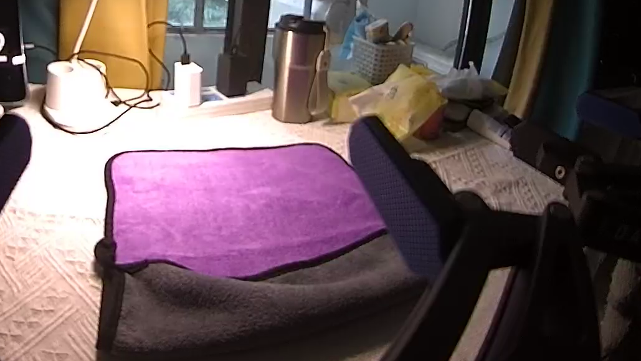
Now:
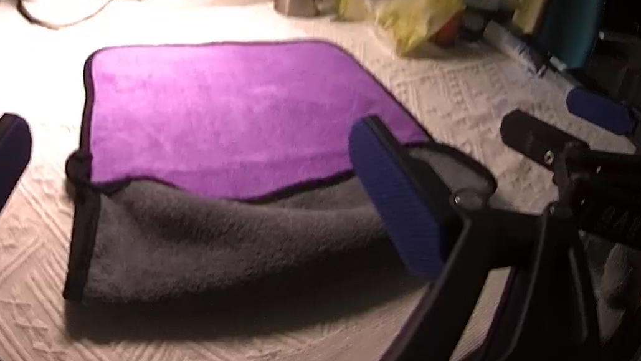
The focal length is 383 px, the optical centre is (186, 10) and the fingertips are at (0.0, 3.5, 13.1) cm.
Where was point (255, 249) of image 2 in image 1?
[248, 313]
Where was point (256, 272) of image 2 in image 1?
[248, 329]
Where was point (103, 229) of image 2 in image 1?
[128, 299]
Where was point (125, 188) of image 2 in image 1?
[144, 269]
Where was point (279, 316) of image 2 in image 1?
out of view
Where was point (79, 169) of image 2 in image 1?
[105, 253]
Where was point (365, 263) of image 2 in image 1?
[336, 323]
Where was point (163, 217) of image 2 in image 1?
[175, 290]
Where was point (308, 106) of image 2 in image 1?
[298, 204]
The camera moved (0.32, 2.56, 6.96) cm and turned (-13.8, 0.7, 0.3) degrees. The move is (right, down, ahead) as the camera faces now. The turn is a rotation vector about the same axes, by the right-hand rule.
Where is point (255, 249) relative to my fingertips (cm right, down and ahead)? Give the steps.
Same point in image 1: (248, 313)
Lens distortion: too large to triangulate
Depth ≈ 17.1 cm
Right of the camera ≈ 3.6 cm
Down from the camera ≈ 12.6 cm
From the fingertips = (right, down, depth) - fingertips = (3.6, 12.6, 17.1) - (0.0, 3.5, 13.1) = (3.6, 9.1, 4.0) cm
Between the fingers? no
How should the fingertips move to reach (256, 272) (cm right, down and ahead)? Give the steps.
Same point in image 1: (248, 329)
Lens distortion: too large to triangulate
Depth ≈ 16.2 cm
Right of the camera ≈ 3.6 cm
Down from the camera ≈ 13.5 cm
From the fingertips = (right, down, depth) - fingertips = (3.6, 13.5, 16.2) - (0.0, 3.5, 13.1) = (3.6, 10.0, 3.1) cm
Between the fingers? no
